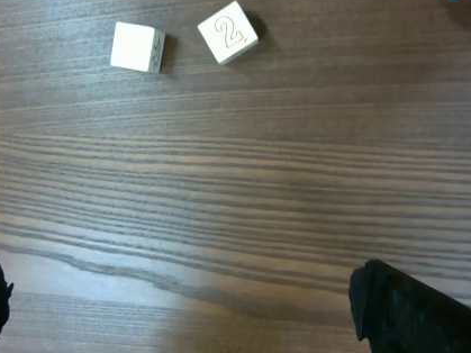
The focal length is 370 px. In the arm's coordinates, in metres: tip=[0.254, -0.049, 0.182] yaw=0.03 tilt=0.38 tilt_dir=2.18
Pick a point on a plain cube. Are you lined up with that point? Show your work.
Plain cube: pixel (137, 45)
Going straight down, the gripper lands at: (237, 161)
Gap right in the image ≈ -0.070 m
Gap up in the image ≈ 0.084 m
Image right, in the arm's axes = (cos(yaw), sin(yaw)) = (cos(0.03), sin(0.03)) = (1.000, 0.030)
Image up, in the arm's axes = (-sin(yaw), cos(yaw)) = (-0.030, 1.000)
Move = gap right · image right + gap up · image up = -0.070 · (1.000, 0.030) + 0.084 · (-0.030, 1.000) = (-0.073, 0.082) m
Target = tip + move = (0.254, -0.049) + (-0.073, 0.082) = (0.181, 0.033) m
Length of the move = √((-0.073)² + 0.082²) = 0.110 m
Lined up (within 0.02 m)? 0.110 ≥ 0.02, so no
